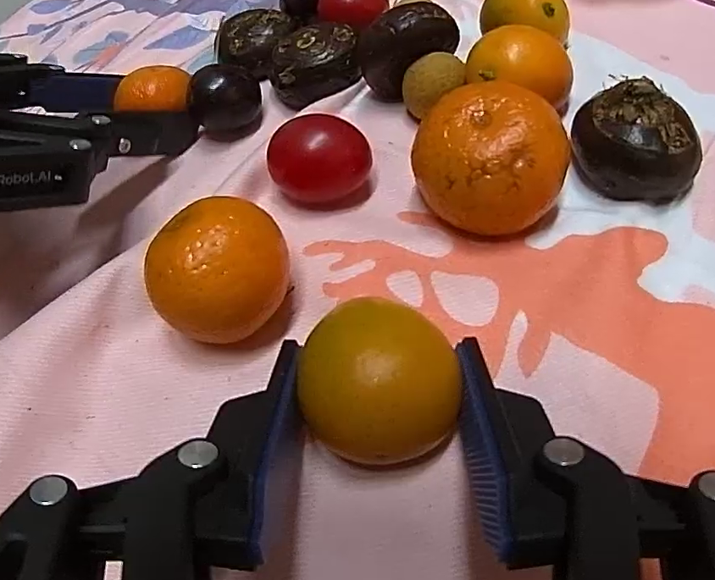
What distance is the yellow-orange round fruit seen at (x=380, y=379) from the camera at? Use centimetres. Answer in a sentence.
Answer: The z-distance from the camera to the yellow-orange round fruit seen at (x=380, y=379) is 10.1 centimetres.
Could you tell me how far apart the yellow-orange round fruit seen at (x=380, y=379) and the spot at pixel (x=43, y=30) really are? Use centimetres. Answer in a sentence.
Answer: The spot at pixel (x=43, y=30) lies at a distance from the yellow-orange round fruit seen at (x=380, y=379) of about 44.7 centimetres.
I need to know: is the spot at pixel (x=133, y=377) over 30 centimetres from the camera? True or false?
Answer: false
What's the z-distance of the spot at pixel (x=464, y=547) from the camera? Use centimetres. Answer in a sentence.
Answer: The spot at pixel (x=464, y=547) is at a depth of 10.5 centimetres.
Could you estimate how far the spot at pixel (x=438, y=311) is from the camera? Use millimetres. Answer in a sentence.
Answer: In this image, the depth of the spot at pixel (x=438, y=311) is roughly 140 millimetres.
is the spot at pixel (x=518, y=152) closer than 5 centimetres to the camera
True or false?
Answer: false
